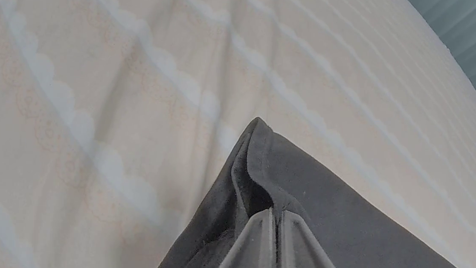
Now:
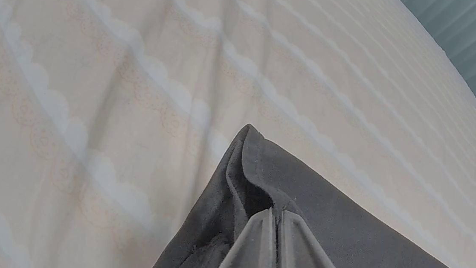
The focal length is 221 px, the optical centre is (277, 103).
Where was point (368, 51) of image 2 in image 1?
[374, 47]
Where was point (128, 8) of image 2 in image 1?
out of view
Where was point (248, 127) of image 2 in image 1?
[257, 120]
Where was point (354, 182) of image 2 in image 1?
[362, 177]
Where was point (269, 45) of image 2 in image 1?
[277, 38]
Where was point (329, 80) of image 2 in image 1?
[337, 75]
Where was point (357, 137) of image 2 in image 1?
[365, 132]
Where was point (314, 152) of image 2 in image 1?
[322, 147]
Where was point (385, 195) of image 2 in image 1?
[392, 191]
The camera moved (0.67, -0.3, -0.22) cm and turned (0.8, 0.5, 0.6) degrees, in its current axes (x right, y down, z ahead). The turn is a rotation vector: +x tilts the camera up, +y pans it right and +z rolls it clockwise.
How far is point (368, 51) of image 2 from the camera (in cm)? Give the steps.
Same point in image 1: (374, 47)
Lens distortion: too large to triangulate
Depth: about 38.7 cm
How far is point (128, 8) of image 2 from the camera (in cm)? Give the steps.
Same point in image 1: out of view, so can't triangulate
Depth: about 17.5 cm
